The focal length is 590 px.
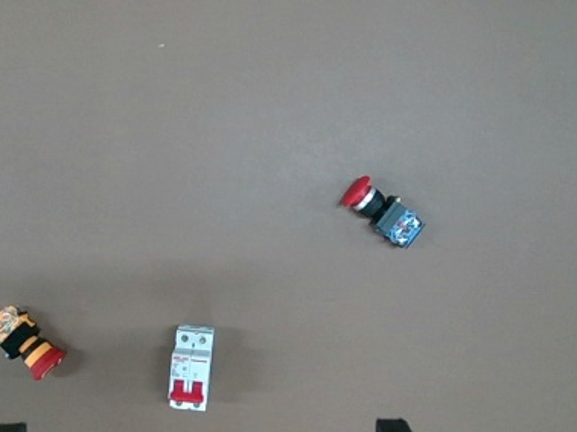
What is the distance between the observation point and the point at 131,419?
1.988ft

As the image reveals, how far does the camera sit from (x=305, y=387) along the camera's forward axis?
619 millimetres

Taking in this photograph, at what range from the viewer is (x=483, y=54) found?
2.052ft

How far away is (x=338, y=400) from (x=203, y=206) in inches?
9.76

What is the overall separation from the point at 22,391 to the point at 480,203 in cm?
51.9

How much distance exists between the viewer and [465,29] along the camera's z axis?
623 mm

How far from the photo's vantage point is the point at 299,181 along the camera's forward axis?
61.4 centimetres

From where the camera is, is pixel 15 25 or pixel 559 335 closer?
pixel 15 25

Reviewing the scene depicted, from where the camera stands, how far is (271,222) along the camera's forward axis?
61.3 centimetres

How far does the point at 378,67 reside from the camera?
2.027 feet

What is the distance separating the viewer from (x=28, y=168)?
1.945 ft

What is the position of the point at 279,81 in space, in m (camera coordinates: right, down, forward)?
(-0.010, -0.139, 0.611)

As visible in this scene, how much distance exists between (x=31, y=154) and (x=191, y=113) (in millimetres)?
172

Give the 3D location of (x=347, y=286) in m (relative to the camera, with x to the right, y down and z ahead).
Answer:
(0.060, 0.073, 0.620)

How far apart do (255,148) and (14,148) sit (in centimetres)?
25.1

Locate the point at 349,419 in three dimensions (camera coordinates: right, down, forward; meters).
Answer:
(0.063, 0.213, 0.623)

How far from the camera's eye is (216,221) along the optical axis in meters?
0.608

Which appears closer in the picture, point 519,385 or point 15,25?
point 15,25

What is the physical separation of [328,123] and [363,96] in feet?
0.151

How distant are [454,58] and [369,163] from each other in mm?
140
